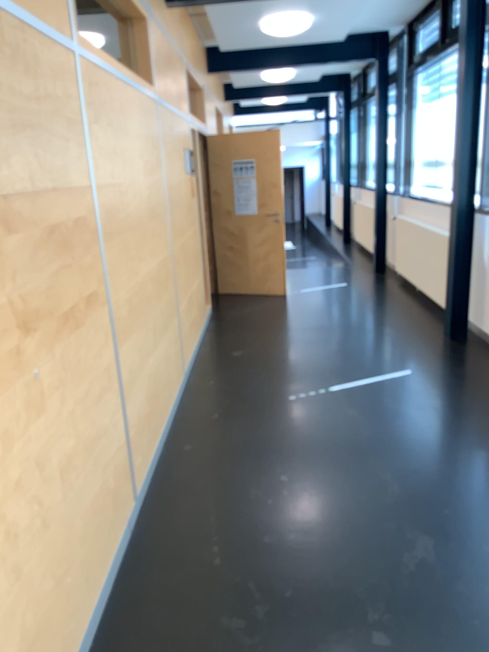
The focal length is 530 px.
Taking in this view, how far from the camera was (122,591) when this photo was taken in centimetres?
209

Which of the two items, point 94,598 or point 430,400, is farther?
point 430,400

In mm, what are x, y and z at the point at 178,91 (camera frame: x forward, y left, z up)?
(4797, 588, 2052)

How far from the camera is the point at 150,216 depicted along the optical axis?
10.3 ft

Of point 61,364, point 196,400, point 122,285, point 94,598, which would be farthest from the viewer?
point 196,400

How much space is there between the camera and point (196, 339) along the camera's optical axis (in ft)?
15.4

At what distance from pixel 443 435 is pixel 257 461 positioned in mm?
1095

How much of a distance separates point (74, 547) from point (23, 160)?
48.8 inches

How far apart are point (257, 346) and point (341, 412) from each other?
1.45 metres

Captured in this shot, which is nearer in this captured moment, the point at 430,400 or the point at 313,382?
the point at 430,400

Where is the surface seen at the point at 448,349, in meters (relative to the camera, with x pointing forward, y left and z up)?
(4.47, -1.72, -0.25)

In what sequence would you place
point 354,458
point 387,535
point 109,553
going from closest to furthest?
1. point 109,553
2. point 387,535
3. point 354,458

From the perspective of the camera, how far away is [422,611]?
191cm

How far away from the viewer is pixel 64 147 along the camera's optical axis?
1.84 metres

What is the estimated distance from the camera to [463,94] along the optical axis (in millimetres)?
4211

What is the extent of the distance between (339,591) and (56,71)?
2.14 m

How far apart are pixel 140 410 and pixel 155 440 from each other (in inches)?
16.4

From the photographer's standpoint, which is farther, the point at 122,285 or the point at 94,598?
the point at 122,285

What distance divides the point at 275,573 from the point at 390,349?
274cm

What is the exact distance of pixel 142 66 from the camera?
11.8 feet

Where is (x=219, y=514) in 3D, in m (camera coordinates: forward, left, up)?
(2.52, 0.12, -0.93)

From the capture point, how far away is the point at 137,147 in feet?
9.59

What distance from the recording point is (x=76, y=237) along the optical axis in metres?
1.94
